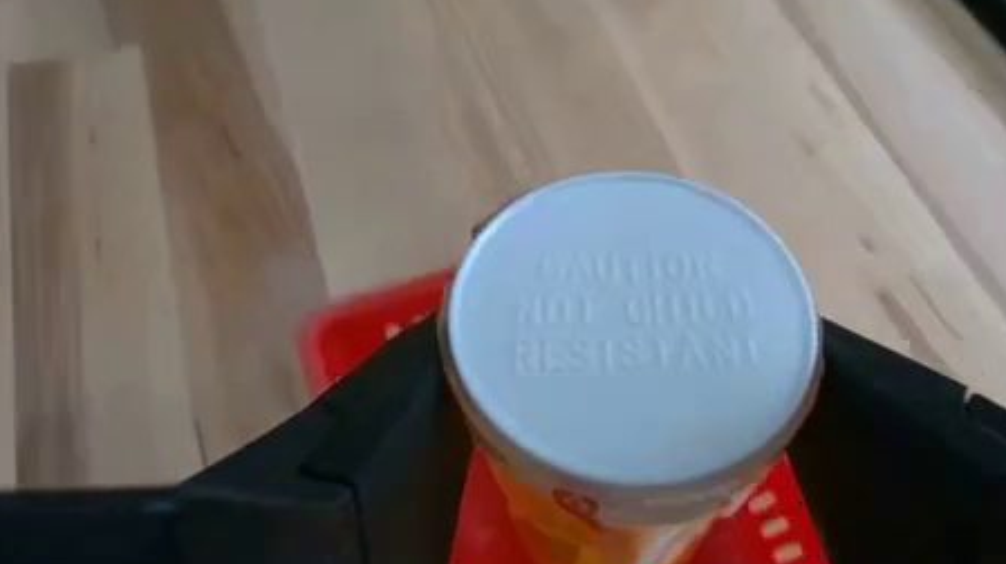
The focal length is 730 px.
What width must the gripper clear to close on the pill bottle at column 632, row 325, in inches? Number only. 1.8
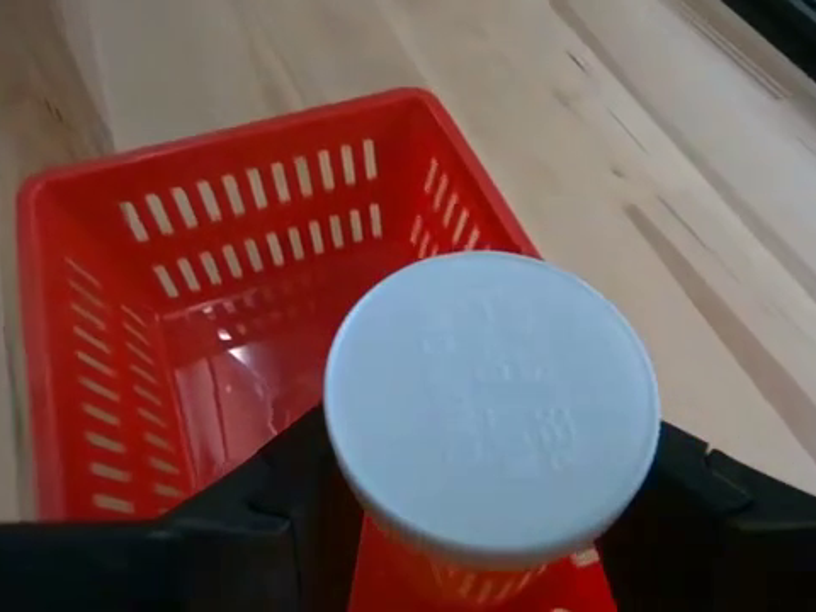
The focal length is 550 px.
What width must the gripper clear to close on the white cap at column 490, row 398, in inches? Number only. 1.7
